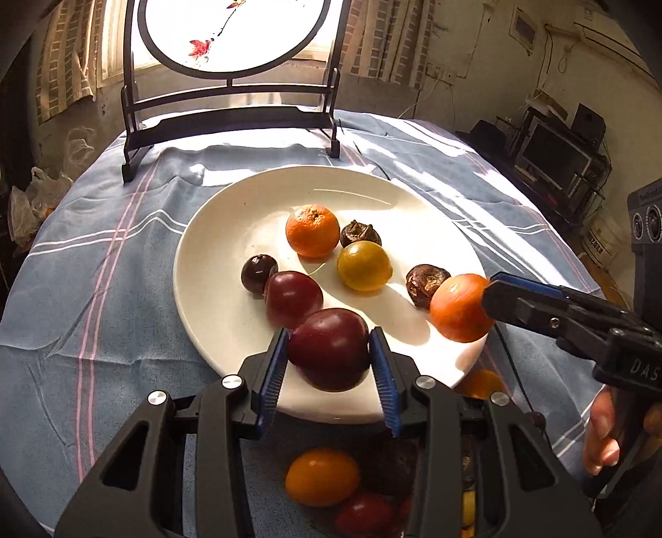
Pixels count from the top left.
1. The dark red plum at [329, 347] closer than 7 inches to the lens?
yes
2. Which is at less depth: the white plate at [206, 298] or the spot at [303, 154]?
white plate at [206, 298]
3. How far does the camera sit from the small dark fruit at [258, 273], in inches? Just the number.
6.7
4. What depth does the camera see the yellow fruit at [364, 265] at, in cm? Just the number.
18.0
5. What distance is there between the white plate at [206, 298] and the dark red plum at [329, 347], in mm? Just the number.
104
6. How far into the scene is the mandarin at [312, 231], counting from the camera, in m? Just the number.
0.191
